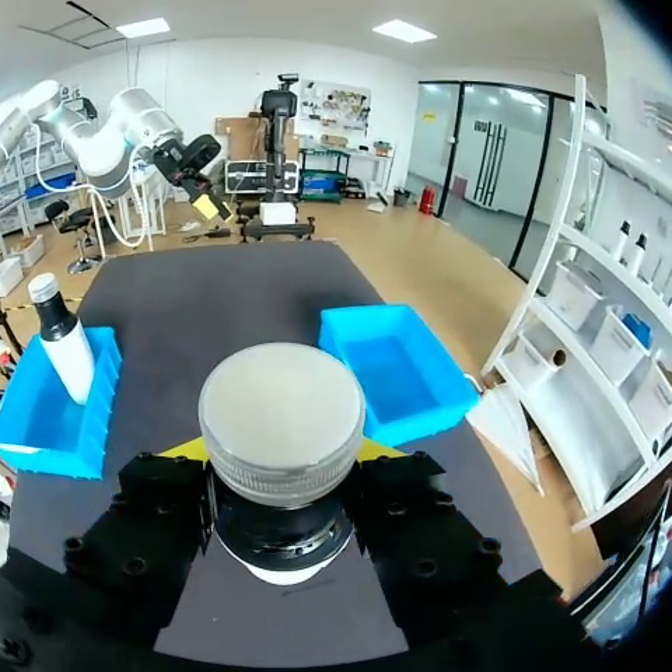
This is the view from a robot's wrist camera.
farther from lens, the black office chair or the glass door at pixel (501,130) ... glass door
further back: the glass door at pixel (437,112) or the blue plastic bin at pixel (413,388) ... glass door
